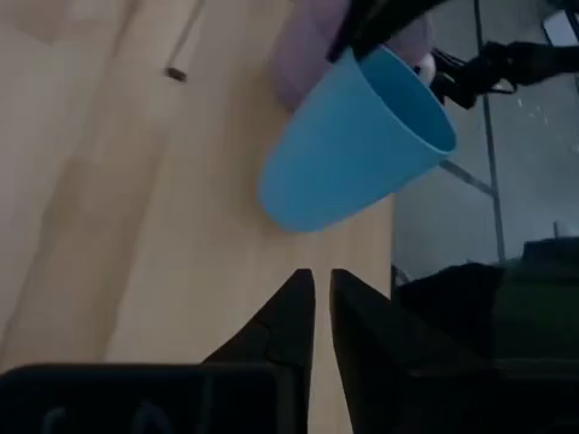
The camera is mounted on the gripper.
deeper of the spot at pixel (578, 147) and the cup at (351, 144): spot at pixel (578, 147)
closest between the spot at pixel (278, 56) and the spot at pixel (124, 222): spot at pixel (278, 56)
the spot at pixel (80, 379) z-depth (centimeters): 3.4
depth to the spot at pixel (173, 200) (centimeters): 24.2
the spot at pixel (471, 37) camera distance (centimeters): 269.8
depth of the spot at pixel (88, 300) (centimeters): 33.1
